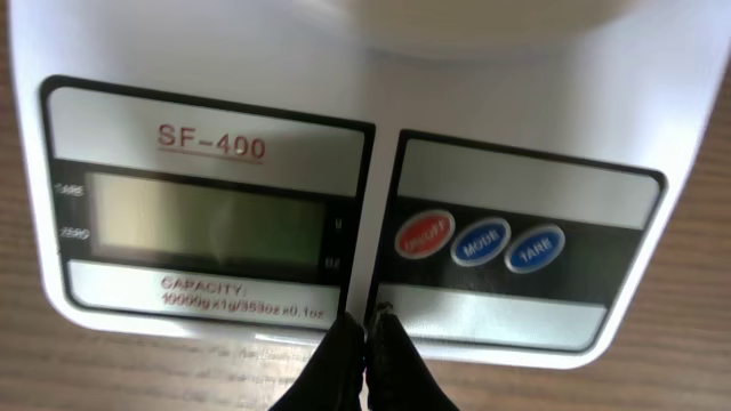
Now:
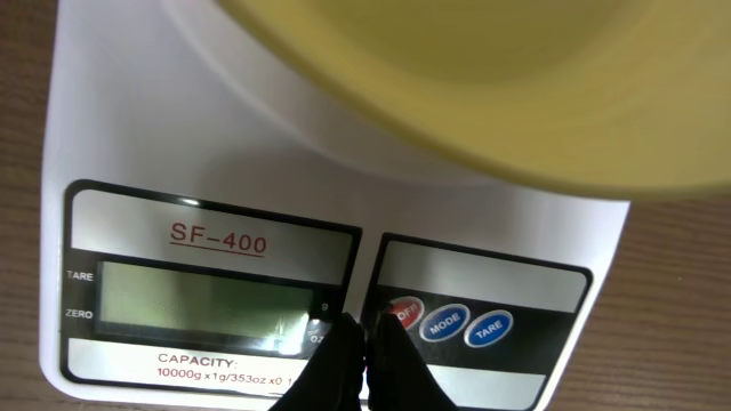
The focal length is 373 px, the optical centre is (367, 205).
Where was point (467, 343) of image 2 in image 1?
[509, 267]
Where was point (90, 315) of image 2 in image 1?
[87, 234]
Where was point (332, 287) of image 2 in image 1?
[345, 199]
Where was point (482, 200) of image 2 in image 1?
[524, 82]
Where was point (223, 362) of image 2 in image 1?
[231, 288]
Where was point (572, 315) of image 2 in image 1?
[639, 232]
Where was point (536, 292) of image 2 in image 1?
[596, 202]
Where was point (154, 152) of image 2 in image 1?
[129, 36]
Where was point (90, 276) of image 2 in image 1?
[81, 190]
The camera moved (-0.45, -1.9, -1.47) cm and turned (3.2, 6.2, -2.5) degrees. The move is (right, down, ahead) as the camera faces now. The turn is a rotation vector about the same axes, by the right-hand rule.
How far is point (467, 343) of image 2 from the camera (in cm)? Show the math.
Match in image 1: (509, 267)
Lens distortion: small
With the camera's turn undone = (509, 267) rotated by (-3.2, -6.2, 2.5) degrees = (463, 291)
Shift in y = 291 - 343 = -52 px
Pixels from centre = 291 - 205 = 86 px
Depth = (focal length × move down - pixels from centre × move ahead) / shift = (373 × (-1.9) - 86 × (-1.47)) / (-52) = (-708.7 - (-126.42)) / (-52) = -582.28 / (-52) = 11.2 cm
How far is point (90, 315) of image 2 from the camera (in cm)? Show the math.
Match in image 1: (87, 234)
Lens distortion: small
With the camera's turn undone = (87, 234) rotated by (-3.2, -6.2, 2.5) degrees = (15, 244)
Shift in x = 15 - 90 = -75 px
Pixels from centre = 15 - 367 = -352 px
Depth = (focal length × move right - pixels from centre × move ahead) / shift = (373 × (-0.45) - (-352) × (-1.47)) / (-75) = (-167.85 - 517.44) / (-75) = -685.29 / (-75) = 9.1 cm
